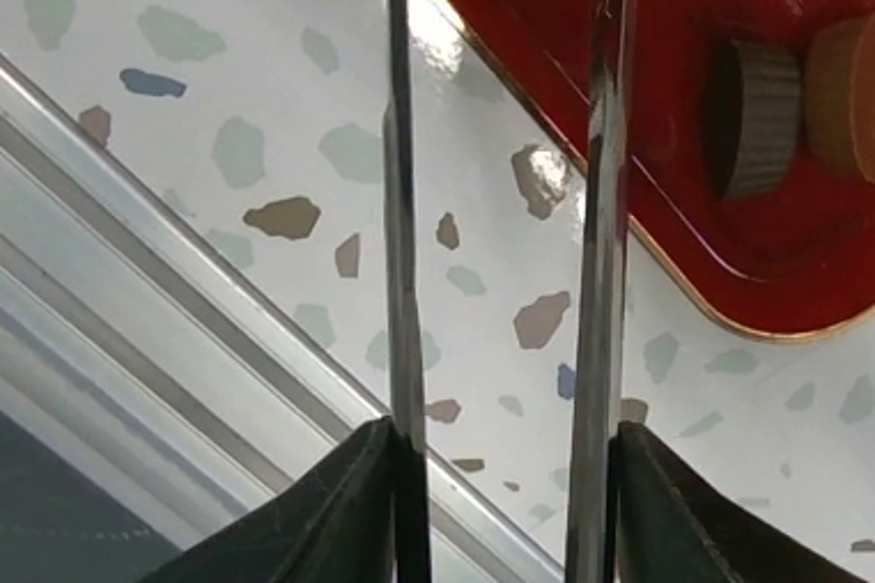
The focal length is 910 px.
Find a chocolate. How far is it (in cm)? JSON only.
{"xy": [860, 74], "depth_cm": 19.0}
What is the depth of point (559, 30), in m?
0.210
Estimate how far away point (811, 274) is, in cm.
23.3
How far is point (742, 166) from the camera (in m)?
0.199
